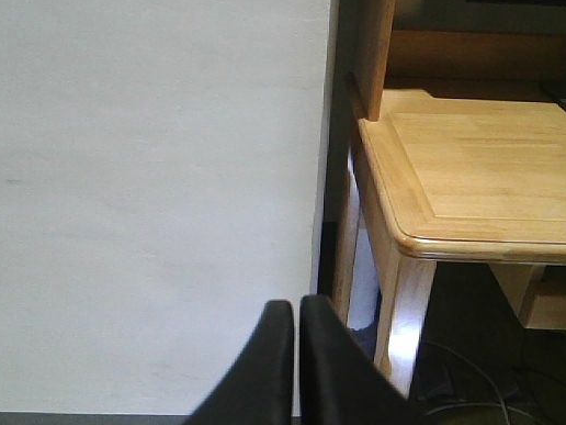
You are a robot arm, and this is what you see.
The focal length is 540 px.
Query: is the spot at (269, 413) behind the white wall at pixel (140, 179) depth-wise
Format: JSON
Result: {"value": false}
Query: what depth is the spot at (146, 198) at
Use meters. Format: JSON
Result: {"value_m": 0.817}
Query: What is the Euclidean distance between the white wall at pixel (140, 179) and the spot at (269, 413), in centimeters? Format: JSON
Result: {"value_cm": 75.8}
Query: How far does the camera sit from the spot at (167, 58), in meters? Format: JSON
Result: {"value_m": 0.710}
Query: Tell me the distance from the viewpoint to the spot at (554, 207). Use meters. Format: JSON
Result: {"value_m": 0.566}
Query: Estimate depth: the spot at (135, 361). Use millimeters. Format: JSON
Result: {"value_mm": 988}
